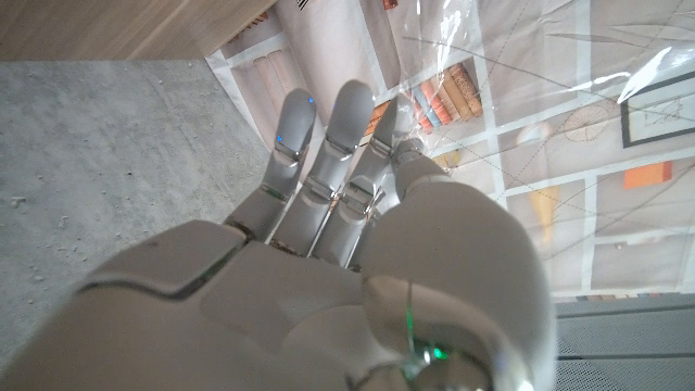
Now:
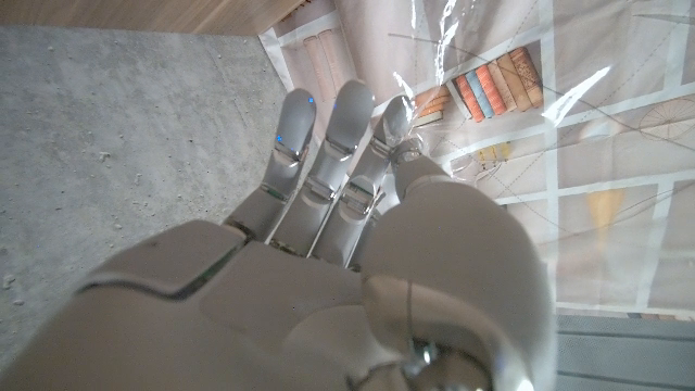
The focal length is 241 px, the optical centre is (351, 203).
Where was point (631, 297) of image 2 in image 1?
[577, 282]
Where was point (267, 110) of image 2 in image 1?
[219, 133]
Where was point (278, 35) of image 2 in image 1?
[226, 57]
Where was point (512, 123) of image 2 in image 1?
[458, 132]
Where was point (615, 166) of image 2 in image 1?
[549, 166]
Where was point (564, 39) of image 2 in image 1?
[493, 55]
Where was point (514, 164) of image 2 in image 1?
[464, 170]
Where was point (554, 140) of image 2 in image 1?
[496, 146]
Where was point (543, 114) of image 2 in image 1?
[484, 123]
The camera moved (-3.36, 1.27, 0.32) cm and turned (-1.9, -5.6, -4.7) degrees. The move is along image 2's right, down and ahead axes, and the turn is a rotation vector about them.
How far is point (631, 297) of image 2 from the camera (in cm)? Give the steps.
Same point in image 1: (577, 282)
Lens distortion: small, but non-square pixels can throw off triangulation
Depth ≈ 54.8 cm
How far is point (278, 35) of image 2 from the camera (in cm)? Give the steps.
Same point in image 1: (226, 57)
Lens distortion: small, but non-square pixels can throw off triangulation
Depth ≈ 57.3 cm
